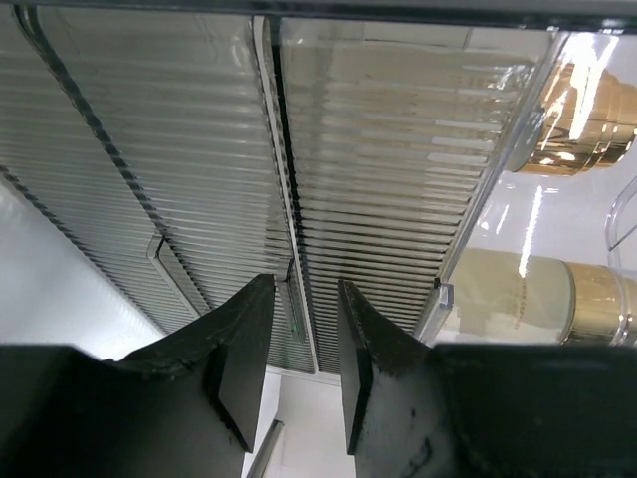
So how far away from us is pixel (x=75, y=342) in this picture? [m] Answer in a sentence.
It's roughly 0.184 metres from the lens.
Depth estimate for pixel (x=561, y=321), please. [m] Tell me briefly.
Around 0.175 metres.
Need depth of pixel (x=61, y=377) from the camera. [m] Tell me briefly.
Roughly 0.034 metres.
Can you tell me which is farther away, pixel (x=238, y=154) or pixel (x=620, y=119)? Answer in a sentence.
Pixel (x=620, y=119) sits farther back.
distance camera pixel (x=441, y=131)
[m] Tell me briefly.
Roughly 0.084 metres.
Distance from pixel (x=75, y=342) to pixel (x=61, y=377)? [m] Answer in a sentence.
I get 0.180 metres.
